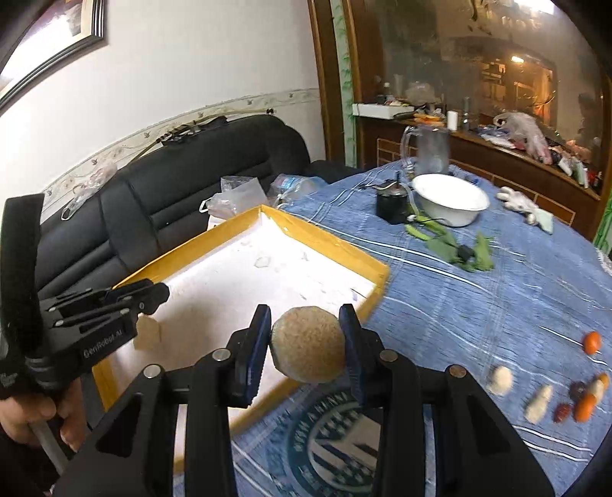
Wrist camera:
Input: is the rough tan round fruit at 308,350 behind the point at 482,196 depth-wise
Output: no
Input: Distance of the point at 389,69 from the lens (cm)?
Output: approx. 89.9 cm
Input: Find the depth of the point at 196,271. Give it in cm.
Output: approx. 31.1 cm
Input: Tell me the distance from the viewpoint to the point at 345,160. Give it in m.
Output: approx. 1.420 m
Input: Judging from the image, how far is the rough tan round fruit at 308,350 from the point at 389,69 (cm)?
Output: approx. 136.6 cm
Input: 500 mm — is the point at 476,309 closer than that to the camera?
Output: yes
